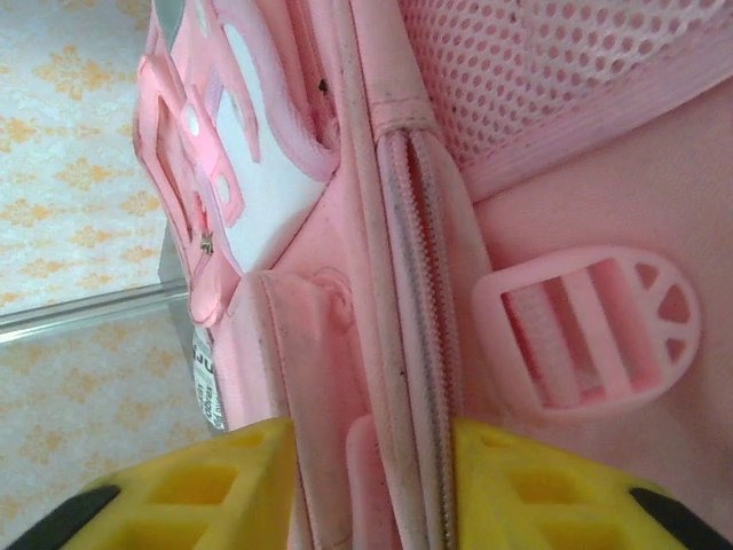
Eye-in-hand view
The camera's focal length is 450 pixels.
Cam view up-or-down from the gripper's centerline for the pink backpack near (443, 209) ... Up.
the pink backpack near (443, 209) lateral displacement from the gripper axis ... Right: 15mm.
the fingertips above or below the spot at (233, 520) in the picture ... Above.
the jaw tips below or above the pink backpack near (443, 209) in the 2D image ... Below.
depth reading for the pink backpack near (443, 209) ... 94mm.
